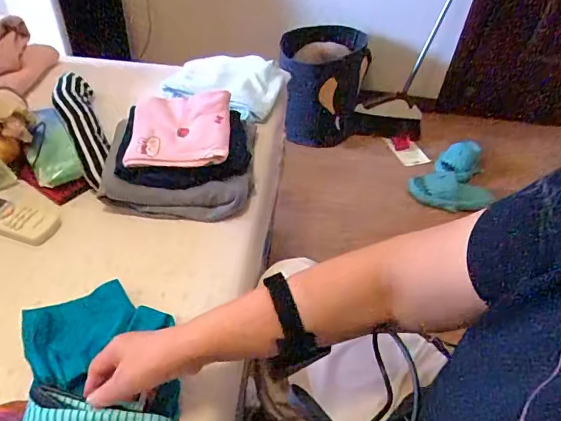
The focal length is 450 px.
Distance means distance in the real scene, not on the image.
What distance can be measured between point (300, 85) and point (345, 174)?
1.215 feet

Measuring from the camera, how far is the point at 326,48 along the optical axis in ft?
6.035

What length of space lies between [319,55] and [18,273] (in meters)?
1.526

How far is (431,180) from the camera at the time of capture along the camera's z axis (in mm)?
1686

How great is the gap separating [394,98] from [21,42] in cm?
141.8

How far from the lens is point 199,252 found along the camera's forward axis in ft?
2.200

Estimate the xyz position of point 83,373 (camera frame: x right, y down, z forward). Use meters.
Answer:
(-0.217, 0.180, 0.495)

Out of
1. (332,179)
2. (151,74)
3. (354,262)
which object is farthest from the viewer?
(332,179)

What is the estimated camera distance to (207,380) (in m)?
0.515

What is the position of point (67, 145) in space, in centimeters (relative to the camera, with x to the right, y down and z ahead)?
(-36.2, -11.1, 76.5)

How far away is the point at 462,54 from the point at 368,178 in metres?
0.641

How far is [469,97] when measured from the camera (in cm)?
195.9

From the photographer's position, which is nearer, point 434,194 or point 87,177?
point 87,177

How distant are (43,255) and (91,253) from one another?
6.6 cm

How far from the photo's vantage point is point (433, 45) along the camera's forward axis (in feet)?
5.757

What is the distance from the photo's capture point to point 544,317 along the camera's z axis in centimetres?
29.9

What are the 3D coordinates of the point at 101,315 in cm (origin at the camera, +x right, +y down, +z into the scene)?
(-21.8, 12.8, 55.0)

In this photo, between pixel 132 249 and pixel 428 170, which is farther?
pixel 428 170

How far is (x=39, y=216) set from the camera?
677 millimetres

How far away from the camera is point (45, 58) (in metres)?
0.985

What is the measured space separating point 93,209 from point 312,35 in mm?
1383

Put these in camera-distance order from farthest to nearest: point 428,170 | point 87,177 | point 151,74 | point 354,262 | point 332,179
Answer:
point 428,170 → point 332,179 → point 151,74 → point 87,177 → point 354,262

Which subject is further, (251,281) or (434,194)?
(434,194)
